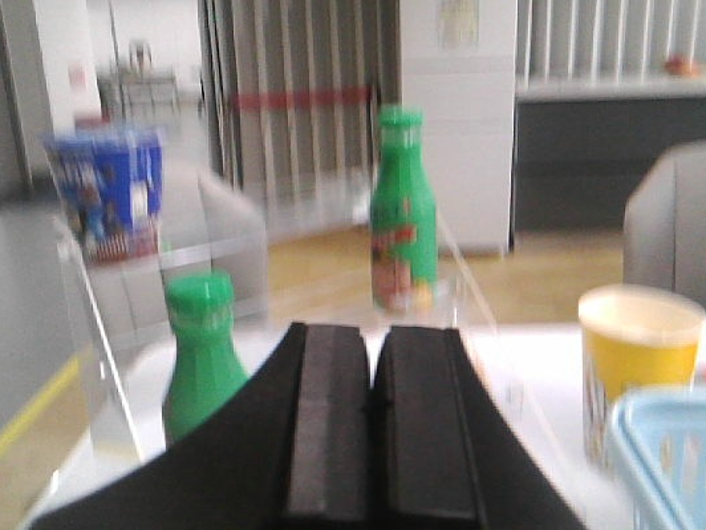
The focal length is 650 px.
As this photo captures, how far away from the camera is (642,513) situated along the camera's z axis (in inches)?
15.93

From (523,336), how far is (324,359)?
0.940m

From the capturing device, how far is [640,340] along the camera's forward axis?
61.0 centimetres

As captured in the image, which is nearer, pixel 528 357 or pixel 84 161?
pixel 84 161

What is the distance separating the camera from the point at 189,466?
0.076 meters

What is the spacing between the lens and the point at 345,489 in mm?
77

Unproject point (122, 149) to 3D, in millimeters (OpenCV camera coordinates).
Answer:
(-179, -90, 510)

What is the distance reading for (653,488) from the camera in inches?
16.09

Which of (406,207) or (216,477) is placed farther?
(406,207)

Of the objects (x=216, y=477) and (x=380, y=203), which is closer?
(x=216, y=477)

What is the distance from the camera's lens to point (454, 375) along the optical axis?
98 millimetres

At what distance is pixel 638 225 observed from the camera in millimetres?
1654

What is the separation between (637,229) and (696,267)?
220 millimetres

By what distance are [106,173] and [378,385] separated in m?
0.465

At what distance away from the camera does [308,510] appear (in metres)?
0.074

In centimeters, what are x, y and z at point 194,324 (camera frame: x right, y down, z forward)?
(-10.3, 3.8, 43.0)

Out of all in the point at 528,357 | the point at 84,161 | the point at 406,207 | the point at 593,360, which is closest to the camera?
the point at 84,161

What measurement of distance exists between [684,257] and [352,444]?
6.091ft

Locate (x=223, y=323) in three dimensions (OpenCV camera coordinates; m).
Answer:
(-0.086, 0.039, 0.441)

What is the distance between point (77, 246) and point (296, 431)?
1.637 ft

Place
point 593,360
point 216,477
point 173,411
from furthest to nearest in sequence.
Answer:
point 593,360 → point 173,411 → point 216,477

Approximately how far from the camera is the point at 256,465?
7.7 cm
